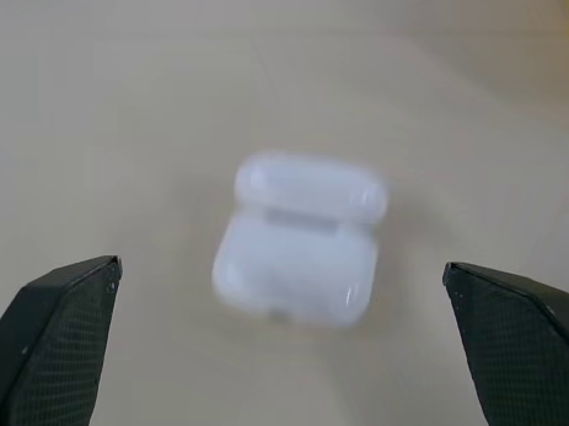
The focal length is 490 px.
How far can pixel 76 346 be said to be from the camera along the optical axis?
73 millimetres

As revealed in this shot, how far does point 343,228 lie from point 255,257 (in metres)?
0.032

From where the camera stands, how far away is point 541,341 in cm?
7.2

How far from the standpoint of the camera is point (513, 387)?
77 millimetres

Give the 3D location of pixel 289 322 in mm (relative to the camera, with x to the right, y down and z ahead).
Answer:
(1, 36, 156)

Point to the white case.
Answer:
[299, 240]

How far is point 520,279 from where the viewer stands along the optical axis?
8.8cm

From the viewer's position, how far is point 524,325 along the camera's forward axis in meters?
0.077

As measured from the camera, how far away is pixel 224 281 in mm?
157

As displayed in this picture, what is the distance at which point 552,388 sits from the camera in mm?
69

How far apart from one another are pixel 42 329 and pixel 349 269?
111mm

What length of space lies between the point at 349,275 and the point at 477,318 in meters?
0.071

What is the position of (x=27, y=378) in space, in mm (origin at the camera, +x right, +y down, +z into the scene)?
(-33, 21, 58)

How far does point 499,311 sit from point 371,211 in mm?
90

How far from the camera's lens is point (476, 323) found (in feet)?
0.299
